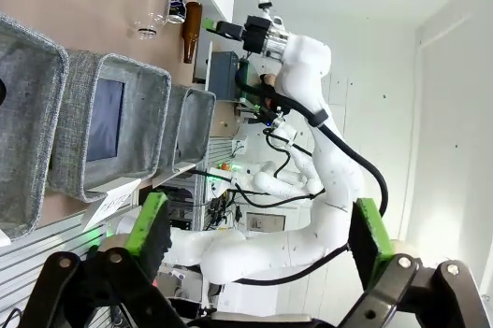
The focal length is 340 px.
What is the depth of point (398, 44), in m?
3.614
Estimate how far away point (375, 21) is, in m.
3.569
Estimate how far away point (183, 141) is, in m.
1.071
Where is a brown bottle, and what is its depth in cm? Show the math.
Position in the image: (192, 26)
Edges: (185, 63), (195, 2)
Size in the image = sqrt((195 - 185)^2 + (63 - 2)^2) = 62 px
True size: about 19.8 cm
Depth = focal length * true size / size in the image = 340 * 19.8 / 62 = 108.6 cm
